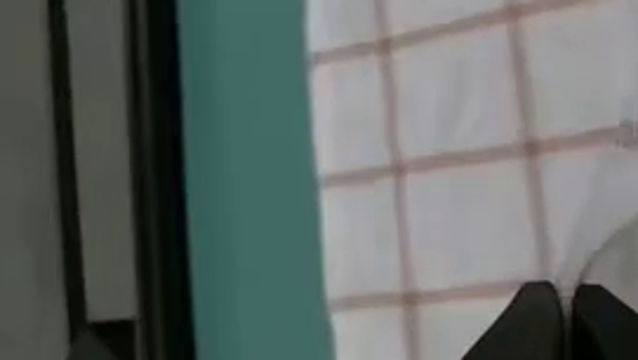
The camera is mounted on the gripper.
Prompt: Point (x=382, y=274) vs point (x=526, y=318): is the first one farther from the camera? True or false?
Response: True

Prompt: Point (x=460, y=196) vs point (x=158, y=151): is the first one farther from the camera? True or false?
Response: False

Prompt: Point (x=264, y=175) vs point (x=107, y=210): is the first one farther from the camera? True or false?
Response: False

